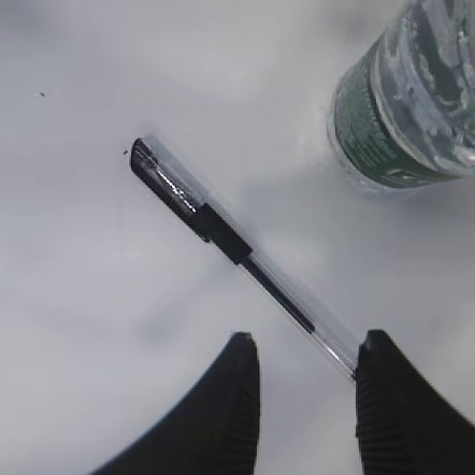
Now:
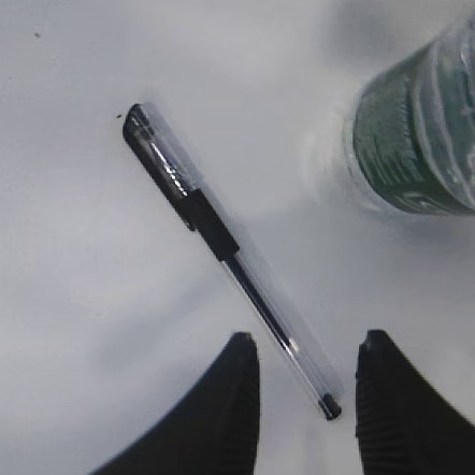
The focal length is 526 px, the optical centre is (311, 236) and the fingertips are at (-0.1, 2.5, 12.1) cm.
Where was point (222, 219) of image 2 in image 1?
[232, 227]
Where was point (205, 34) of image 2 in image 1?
[189, 64]
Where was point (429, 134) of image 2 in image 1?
[391, 115]
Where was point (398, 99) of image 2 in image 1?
[362, 89]
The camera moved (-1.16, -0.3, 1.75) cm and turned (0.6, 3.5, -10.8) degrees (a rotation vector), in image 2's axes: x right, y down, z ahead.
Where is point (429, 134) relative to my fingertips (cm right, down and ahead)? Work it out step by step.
In image 1: (391, 115)
Lens distortion: small
With the camera's turn undone = (391, 115) rotated by (-0.6, -3.5, 10.8) degrees = (379, 136)
Shift in x = 379 - 429 = -50 px
Pixels from centre = 379 - 311 = 68 px
Depth = (focal length * move right - pixels from centre * move ahead) / shift = (526 * (-1.16) - 68 * 1.75) / (-50) = (-610.16 - 119) / (-50) = -729.16 / (-50) = 14.6 cm
Right of the camera = (x - centre x) * depth / focal length = (429 - 311) * 14.6 / 526 = 3.3 cm
Down from the camera = (y - centre y) * depth / focal length = (134 - 236) * 14.6 / 526 = -2.8 cm
Offset = (right, down, depth) - fingertips = (3.3, -2.8, 14.6) - (-0.1, 2.5, 12.1) = (3.4, -5.3, 2.5) cm
Would the fingertips close on that exact spot? no
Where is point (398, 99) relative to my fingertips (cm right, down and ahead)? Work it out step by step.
In image 1: (362, 89)
Lens distortion: small
With the camera's turn undone = (362, 89) rotated by (-0.6, -3.5, 10.8) degrees = (356, 105)
Shift in x = 356 - 398 = -42 px
Pixels from centre = 356 - 311 = 45 px
Depth = (focal length * move right - pixels from centre * move ahead) / shift = (526 * (-1.16) - 45 * 1.75) / (-42) = (-610.16 - 78.75) / (-42) = -688.91 / (-42) = 16.4 cm
Right of the camera = (x - centre x) * depth / focal length = (398 - 311) * 16.4 / 526 = 2.7 cm
Down from the camera = (y - centre y) * depth / focal length = (99 - 236) * 16.4 / 526 = -4.3 cm
Offset = (right, down, depth) - fingertips = (2.7, -4.3, 16.4) - (-0.1, 2.5, 12.1) = (2.8, -6.8, 4.3) cm
Would the fingertips close on that exact spot? no
